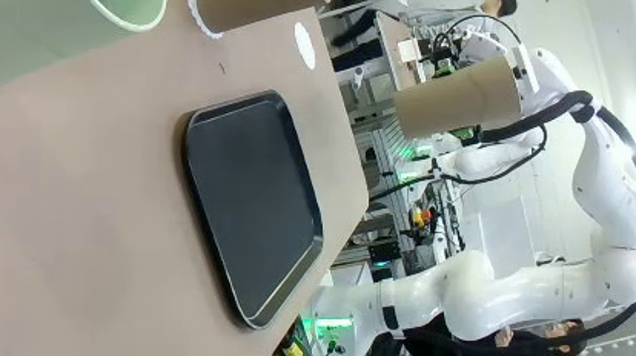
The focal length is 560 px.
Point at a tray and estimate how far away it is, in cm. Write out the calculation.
Location: (243, 157)
Endpoints: (226, 104), (285, 298)
Apparent span = √((285 − 226)² + (298 − 104)²) = 203 px
Actual span ≈ 26.3 cm
Distance from the camera = focal length × actual span ÷ apparent span = 560 × 26.3 ÷ 203 = 72.6 cm
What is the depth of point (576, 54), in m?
4.686
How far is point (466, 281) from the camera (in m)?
1.041
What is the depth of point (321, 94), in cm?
108.6
